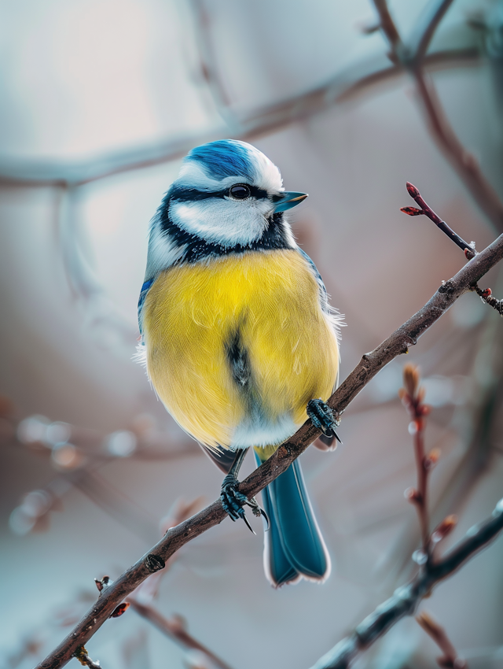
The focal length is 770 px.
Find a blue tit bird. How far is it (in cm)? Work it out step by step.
Position in the image: (242, 334)
Edges: (204, 145), (289, 580)
Size in the image = √((289 − 204)² + (580 − 145)²) = 443 px
Actual size ≈ 11.9 cm
Depth = focal length × actual size ÷ size in the image = 770 × 11.9 ÷ 443 = 20.7 cm
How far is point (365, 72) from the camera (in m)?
0.24
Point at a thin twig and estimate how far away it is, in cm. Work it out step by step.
Position in the image: (422, 461)
Edges: (411, 364), (427, 559)
Size in the image = √((427 − 411)² + (559 − 364)²) = 196 px
Actual size ≈ 4.7 cm
Depth = focal length × actual size ÷ size in the image = 770 × 4.7 ÷ 196 = 18.5 cm
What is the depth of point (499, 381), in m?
0.24
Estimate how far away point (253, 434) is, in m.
0.22
